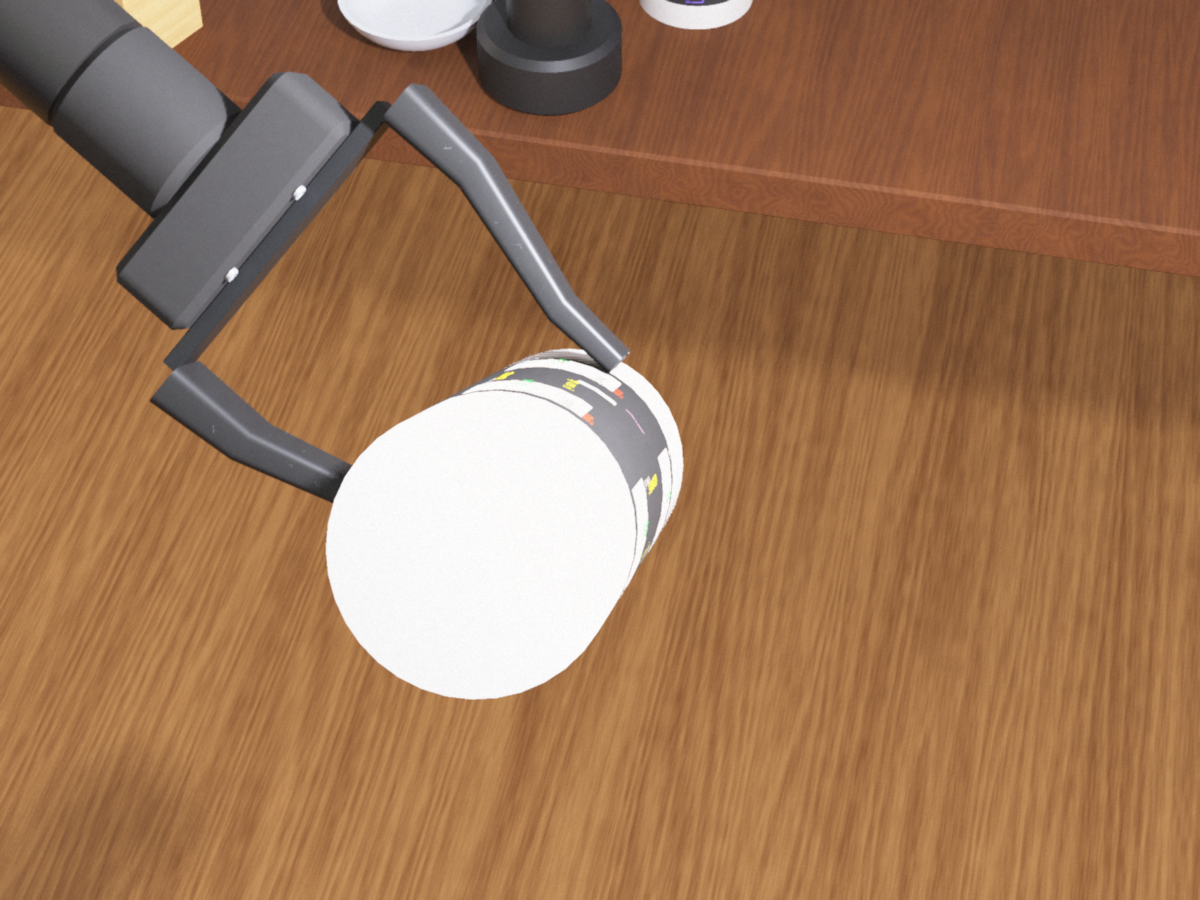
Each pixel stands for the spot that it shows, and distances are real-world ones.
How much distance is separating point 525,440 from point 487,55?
25.69 inches

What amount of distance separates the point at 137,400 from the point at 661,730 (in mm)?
632

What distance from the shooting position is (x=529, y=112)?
48.44 inches

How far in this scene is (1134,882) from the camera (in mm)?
1901

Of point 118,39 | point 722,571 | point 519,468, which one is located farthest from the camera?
point 722,571

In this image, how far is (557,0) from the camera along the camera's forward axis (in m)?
1.198

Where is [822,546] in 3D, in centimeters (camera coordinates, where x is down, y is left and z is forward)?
(8.7, -20.1, 214.8)

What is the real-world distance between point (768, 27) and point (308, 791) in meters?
0.907

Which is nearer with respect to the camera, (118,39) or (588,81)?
(118,39)

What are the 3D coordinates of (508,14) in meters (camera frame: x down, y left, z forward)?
(-0.224, 0.047, 1.221)

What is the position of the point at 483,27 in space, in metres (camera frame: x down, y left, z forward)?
(-0.219, 0.060, 1.231)

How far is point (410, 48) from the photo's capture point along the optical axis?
125.3 cm

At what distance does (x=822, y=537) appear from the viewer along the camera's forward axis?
2156mm

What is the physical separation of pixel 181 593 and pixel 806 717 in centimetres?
56.3

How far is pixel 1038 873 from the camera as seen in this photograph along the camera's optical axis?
1.906m

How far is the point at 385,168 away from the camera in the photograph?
8.255 feet

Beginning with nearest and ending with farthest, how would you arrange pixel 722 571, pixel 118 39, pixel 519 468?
pixel 519 468, pixel 118 39, pixel 722 571

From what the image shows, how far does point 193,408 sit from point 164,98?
9.8cm

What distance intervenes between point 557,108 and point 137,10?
0.225 m

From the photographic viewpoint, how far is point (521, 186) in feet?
8.190

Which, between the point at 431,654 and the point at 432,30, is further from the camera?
the point at 432,30

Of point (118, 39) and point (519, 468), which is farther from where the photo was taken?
point (118, 39)

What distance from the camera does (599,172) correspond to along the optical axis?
4.028 feet
